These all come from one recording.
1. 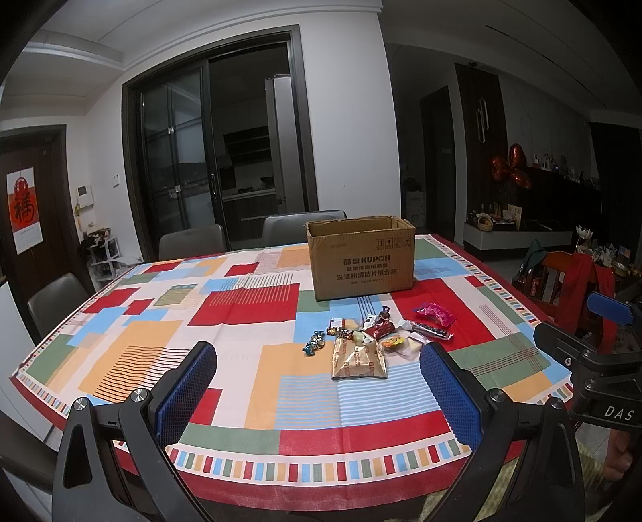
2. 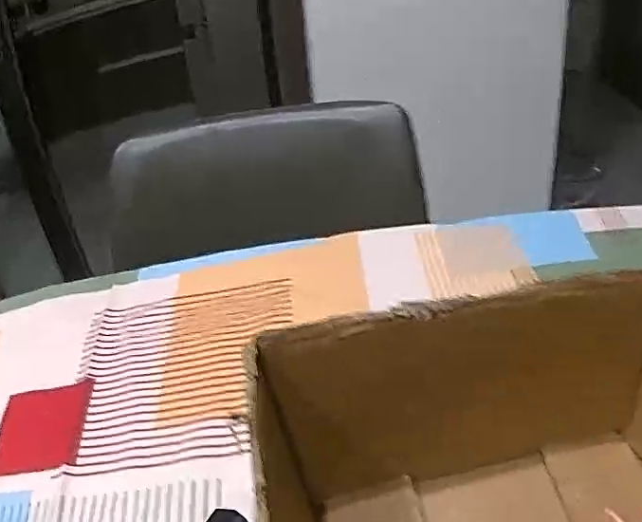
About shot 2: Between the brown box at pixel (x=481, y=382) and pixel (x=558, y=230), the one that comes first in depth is the brown box at pixel (x=481, y=382).
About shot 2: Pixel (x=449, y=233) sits 0.600 m from the camera.
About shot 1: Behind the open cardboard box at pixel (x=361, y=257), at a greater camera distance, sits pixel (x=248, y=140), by 2.779 m.
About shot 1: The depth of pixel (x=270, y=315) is 0.523 m.
